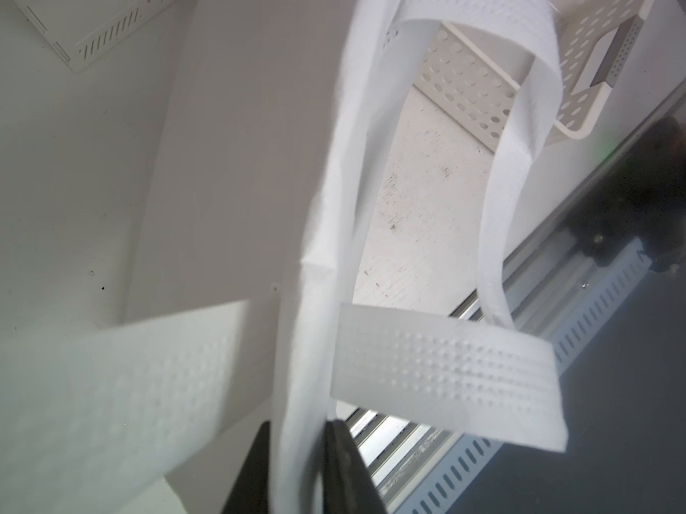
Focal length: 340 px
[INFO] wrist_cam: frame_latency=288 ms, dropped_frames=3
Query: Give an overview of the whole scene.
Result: A white bag with embossed-looking straps stands in the middle of the view, with the dark tips of a gripper at the bottom edge. Behind it is a pale surface with some small dark specks and a white basket with round holes. Metal rails run diagonally along the right side, next to a dark grey area.
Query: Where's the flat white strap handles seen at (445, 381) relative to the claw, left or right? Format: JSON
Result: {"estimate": "right"}
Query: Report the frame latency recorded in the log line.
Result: The frame latency was 288 ms.
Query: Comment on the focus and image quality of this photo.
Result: The image is slightly hazy and soft, with the nearest parts blurred.
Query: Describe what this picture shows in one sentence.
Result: A white bag with flat strap handles is seen close up from above, over a pale surface with perforated white baskets and a slotted metal rail nearby.
